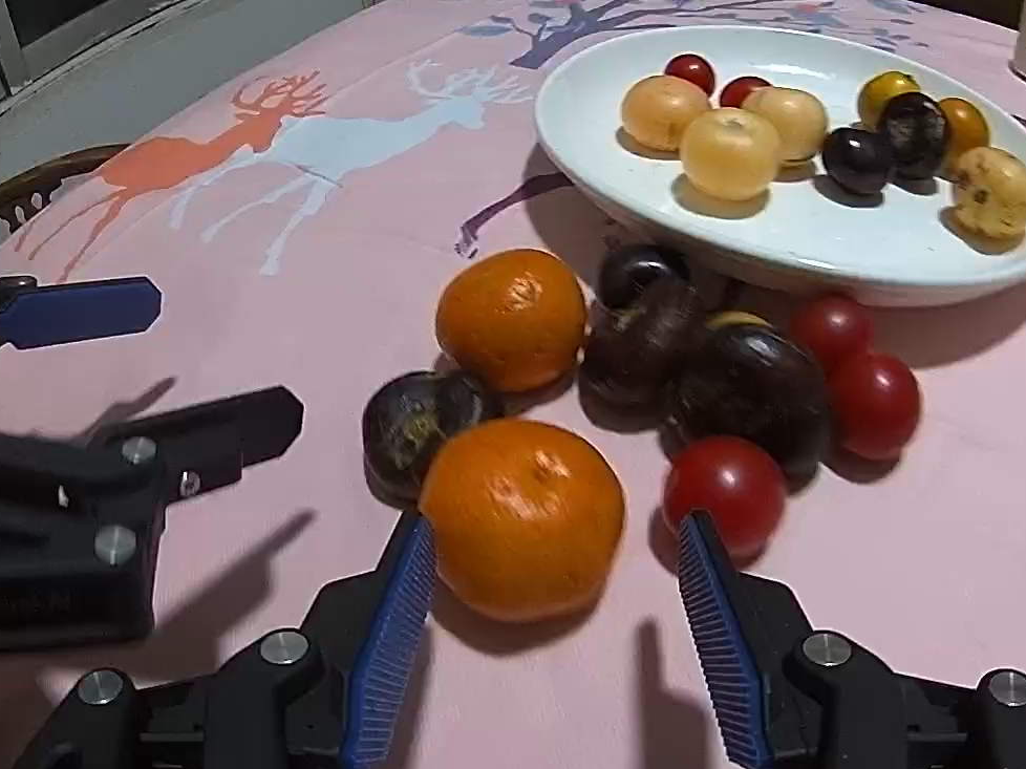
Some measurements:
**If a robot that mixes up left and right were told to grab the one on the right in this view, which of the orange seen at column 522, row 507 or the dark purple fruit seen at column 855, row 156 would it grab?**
The orange

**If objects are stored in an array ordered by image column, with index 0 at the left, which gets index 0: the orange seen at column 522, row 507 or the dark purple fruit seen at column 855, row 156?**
The orange

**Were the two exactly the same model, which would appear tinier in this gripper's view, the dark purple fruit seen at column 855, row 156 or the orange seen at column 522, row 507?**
The dark purple fruit

